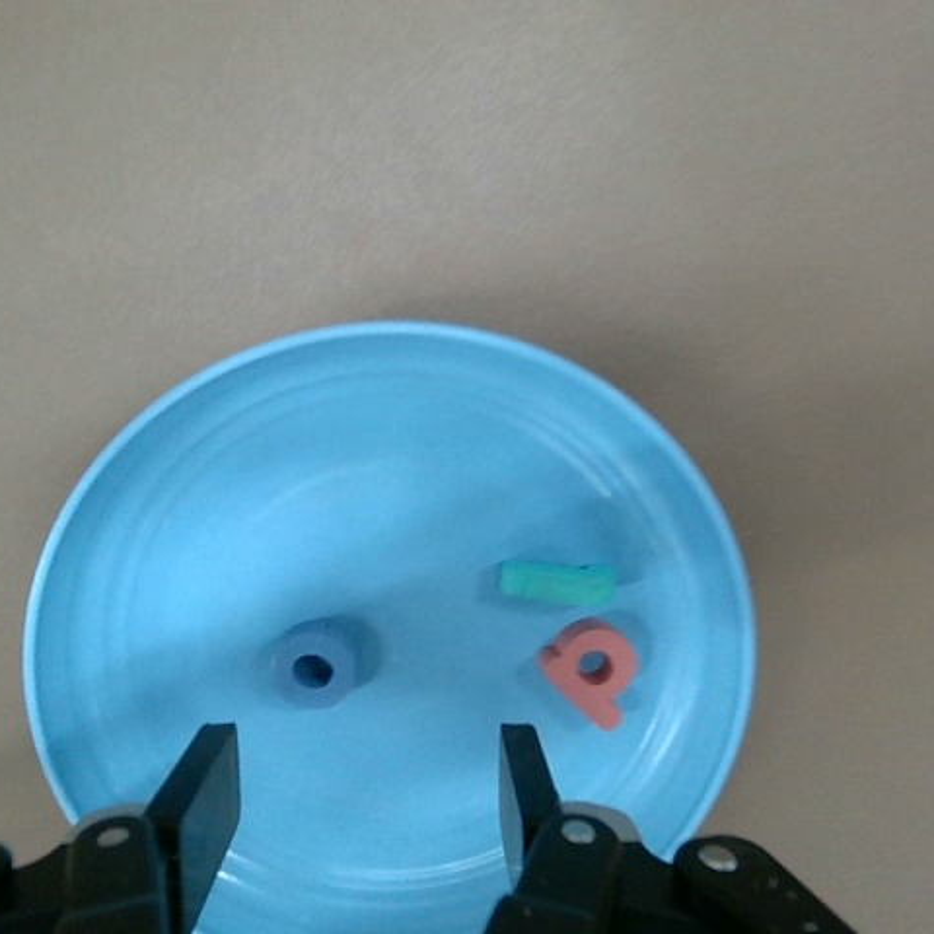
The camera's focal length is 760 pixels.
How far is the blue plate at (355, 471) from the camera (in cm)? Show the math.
Physical span ~ 19.2 cm
Edges: (28, 628), (752, 628)
Span in the image = 752 - 28 = 724 px
Depth = focal length * physical span / span in the image = 760 * 19.2 / 724 = 20.2 cm
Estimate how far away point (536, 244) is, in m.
0.205
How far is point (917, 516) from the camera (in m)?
0.227
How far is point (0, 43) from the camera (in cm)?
18.8
